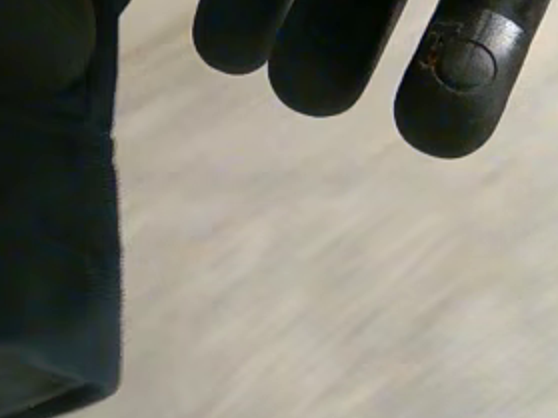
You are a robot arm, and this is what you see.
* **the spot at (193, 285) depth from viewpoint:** 22.2 inches
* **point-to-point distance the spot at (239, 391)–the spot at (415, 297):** 6.0 inches
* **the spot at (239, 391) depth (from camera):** 21.7 inches
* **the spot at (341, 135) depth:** 24.9 inches
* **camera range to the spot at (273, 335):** 22.4 inches
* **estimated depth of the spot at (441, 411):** 23.1 inches
